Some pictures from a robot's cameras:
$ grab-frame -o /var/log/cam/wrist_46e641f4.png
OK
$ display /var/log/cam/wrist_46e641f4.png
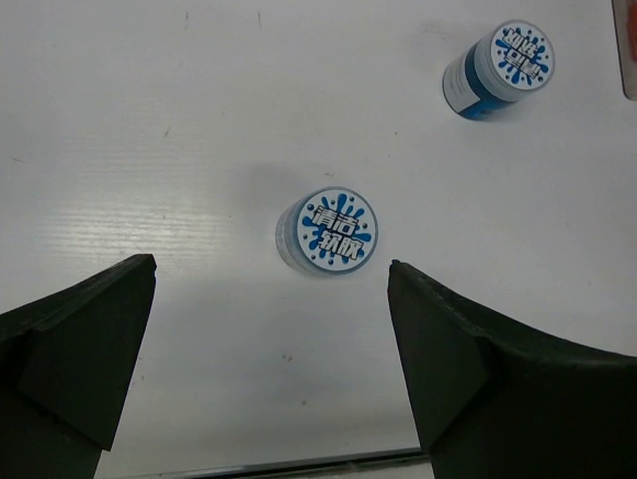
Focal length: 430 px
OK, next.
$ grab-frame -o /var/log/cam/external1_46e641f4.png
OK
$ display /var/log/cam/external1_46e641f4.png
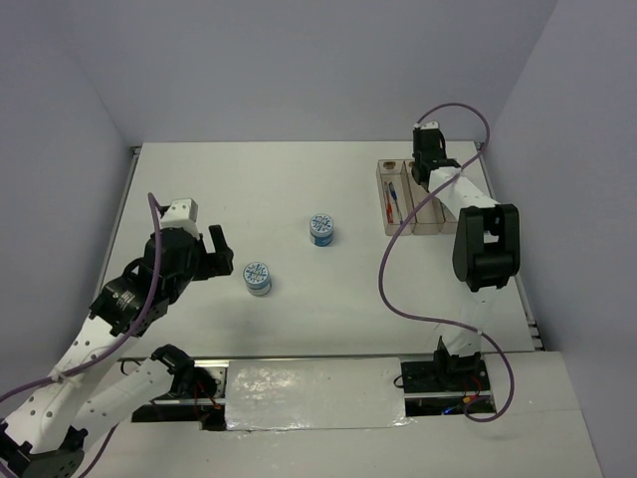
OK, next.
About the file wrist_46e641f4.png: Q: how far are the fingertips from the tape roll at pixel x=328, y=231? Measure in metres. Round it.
~0.16 m

